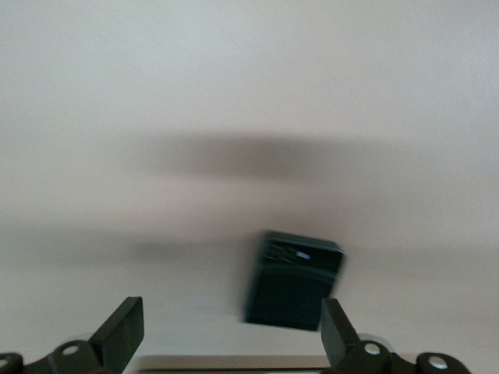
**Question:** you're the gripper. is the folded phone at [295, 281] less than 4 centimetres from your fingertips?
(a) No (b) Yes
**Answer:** a

